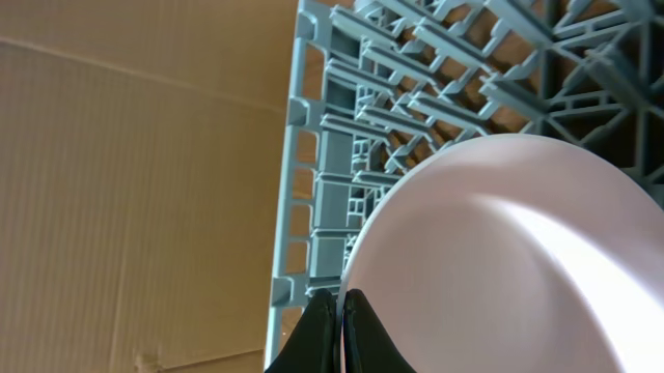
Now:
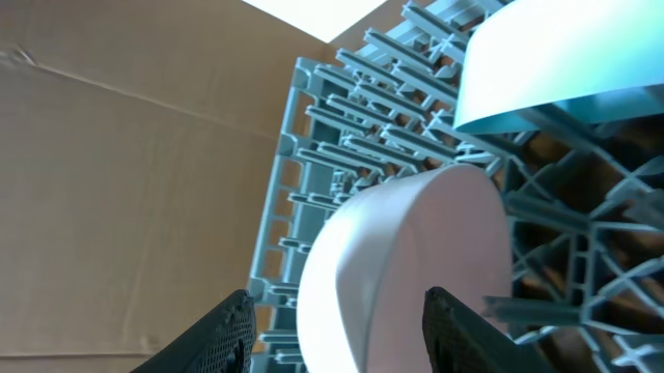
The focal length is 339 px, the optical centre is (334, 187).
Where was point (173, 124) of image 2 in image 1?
[140, 96]
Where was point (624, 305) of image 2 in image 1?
out of view
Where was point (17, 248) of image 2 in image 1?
out of view
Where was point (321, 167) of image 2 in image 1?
[339, 136]
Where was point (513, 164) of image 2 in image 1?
[652, 115]
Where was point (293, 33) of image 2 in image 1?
out of view
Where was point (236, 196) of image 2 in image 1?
[226, 178]
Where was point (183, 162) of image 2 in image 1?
[158, 142]
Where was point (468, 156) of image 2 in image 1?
[571, 111]
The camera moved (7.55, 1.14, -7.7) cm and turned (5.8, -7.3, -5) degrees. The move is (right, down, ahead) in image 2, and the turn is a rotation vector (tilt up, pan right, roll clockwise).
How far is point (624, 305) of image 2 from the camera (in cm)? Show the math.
In image 1: out of view, so can't triangulate
Depth ≈ 17.6 cm
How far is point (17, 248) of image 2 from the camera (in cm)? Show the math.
In image 1: out of view, so can't triangulate
Depth ≈ 42.9 cm
